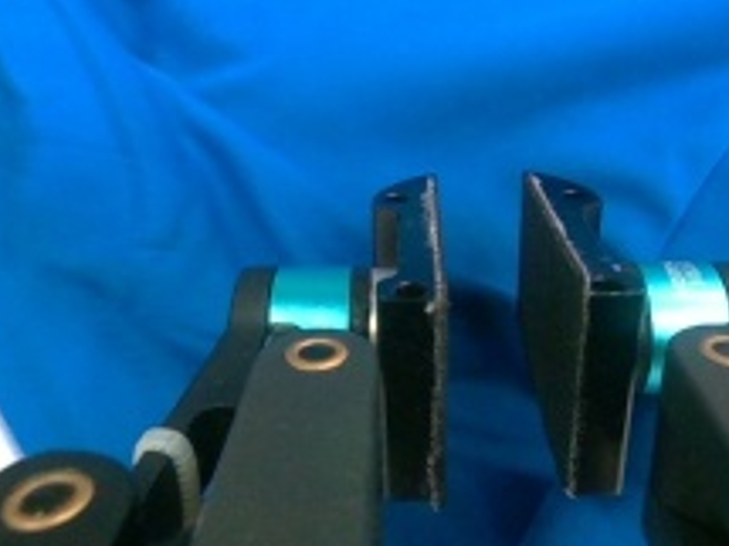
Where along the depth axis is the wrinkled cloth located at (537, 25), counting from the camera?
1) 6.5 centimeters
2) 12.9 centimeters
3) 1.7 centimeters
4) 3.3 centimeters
2
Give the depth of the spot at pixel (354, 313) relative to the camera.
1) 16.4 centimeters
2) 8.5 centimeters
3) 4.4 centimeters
2
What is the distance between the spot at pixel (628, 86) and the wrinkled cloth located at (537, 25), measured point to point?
2.0 centimeters.
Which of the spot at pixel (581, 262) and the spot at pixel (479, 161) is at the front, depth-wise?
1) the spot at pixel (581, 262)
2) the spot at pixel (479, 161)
1
